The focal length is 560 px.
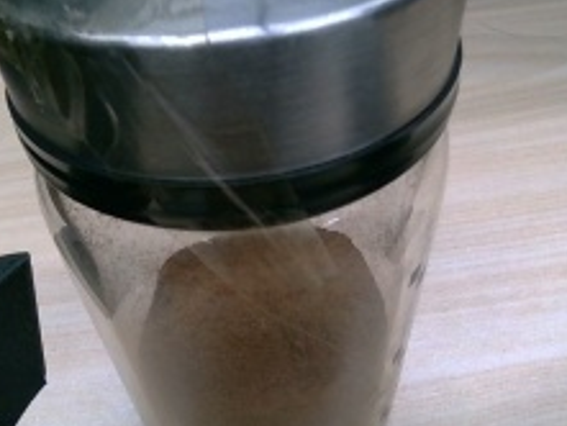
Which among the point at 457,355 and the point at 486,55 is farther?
the point at 486,55

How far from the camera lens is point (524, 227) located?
0.553 ft

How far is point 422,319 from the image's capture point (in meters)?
0.146

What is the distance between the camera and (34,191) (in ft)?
0.581

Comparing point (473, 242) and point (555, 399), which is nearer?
point (555, 399)

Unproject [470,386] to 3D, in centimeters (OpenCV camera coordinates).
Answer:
(4.4, 4.1, 13.2)

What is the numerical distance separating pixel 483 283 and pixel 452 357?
1.04 inches

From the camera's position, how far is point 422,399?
0.425 feet

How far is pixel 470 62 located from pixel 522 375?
14.3 cm

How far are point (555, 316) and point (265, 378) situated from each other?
9.7 cm

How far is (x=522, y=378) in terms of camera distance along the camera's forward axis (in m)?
0.133

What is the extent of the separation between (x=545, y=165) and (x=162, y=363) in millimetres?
153

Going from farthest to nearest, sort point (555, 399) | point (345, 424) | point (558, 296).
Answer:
point (558, 296)
point (555, 399)
point (345, 424)

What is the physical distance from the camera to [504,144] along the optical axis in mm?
196

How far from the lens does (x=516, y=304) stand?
14.8 cm

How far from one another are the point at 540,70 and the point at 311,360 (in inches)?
7.58

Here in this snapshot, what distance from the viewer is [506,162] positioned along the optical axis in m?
0.190

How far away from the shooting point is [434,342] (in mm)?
140

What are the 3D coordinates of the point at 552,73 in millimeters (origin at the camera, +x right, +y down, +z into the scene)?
(105, -54, 226)

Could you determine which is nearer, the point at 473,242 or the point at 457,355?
the point at 457,355

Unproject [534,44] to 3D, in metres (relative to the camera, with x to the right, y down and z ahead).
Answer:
(0.105, -0.070, 0.242)

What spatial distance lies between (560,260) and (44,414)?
0.143 metres

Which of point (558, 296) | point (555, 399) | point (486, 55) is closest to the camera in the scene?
point (555, 399)
